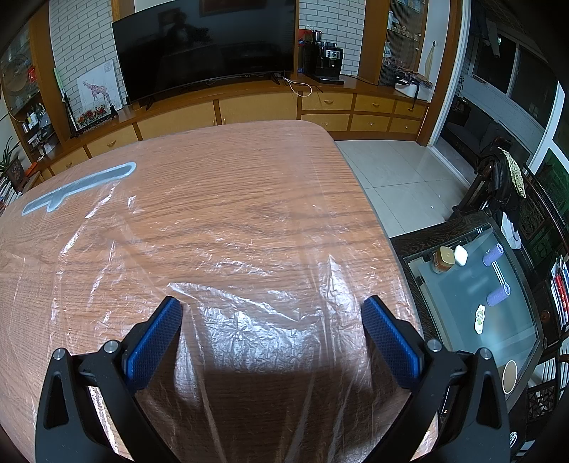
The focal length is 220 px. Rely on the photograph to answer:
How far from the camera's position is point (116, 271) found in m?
0.119

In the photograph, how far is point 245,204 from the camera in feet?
0.496

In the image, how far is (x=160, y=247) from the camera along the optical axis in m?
0.130

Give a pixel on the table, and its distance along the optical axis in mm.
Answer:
(249, 171), 173 mm

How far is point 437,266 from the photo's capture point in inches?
15.97

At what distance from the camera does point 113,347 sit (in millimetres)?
60

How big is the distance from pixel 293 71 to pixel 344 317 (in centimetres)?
169.8

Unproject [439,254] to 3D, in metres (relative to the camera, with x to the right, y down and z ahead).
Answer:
(0.381, 0.033, 0.398)

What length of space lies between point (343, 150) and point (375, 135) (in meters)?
0.465

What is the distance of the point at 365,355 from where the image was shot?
0.093 m

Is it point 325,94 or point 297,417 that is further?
point 325,94

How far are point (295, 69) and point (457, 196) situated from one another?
161.8 centimetres

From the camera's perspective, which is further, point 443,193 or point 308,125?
point 443,193

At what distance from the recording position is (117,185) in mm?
171

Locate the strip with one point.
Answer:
[78,187]

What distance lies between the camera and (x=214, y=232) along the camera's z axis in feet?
0.450

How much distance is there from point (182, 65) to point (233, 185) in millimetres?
1501

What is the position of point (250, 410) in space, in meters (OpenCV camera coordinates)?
(-0.011, 0.079, 0.079)

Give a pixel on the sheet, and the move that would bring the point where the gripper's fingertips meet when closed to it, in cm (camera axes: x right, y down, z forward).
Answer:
(249, 285), offset (-1.4, -1.2, -1.3)

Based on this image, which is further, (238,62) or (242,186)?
(238,62)
